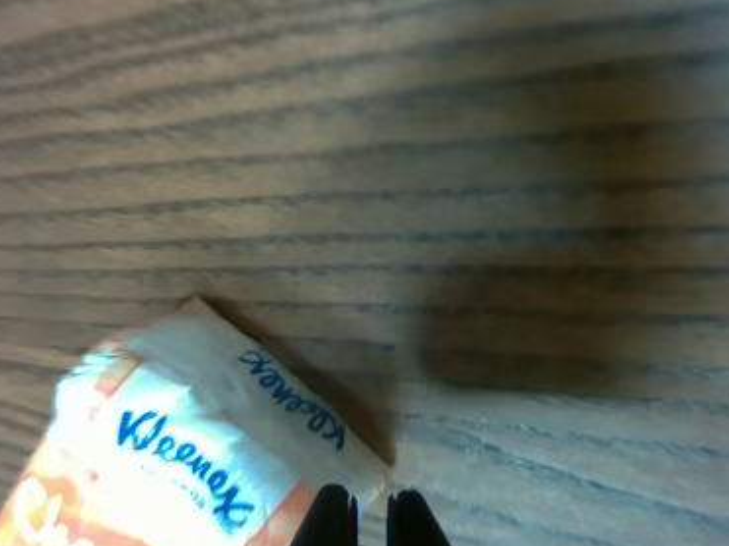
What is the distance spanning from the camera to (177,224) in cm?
12.8

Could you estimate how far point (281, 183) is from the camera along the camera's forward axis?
0.12 m

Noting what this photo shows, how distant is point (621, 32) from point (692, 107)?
15 mm

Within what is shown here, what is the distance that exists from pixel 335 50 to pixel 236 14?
20 mm

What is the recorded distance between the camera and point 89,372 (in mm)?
110

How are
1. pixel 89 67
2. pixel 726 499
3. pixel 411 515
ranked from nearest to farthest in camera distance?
1. pixel 411 515
2. pixel 726 499
3. pixel 89 67

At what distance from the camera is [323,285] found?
0.12m

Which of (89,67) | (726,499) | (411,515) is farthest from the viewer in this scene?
(89,67)

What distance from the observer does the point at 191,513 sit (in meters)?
0.10

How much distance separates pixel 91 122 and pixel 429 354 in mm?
81

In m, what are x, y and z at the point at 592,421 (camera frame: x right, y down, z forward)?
(0.039, 0.025, 0.107)

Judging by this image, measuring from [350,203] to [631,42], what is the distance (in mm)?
51

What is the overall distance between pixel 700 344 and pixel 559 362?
0.072 feet

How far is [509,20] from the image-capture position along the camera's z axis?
97 mm

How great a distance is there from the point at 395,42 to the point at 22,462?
138mm

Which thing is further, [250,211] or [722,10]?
[250,211]

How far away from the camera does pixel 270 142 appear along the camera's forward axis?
4.59 inches

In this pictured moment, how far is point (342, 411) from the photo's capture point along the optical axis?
0.408ft

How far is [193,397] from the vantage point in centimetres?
10.7

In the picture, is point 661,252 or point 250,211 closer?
point 661,252

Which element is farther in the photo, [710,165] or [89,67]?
[89,67]

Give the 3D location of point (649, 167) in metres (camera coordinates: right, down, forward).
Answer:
(0.043, -0.016, 0.095)

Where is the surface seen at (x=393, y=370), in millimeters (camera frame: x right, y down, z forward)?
(6, 18, 118)
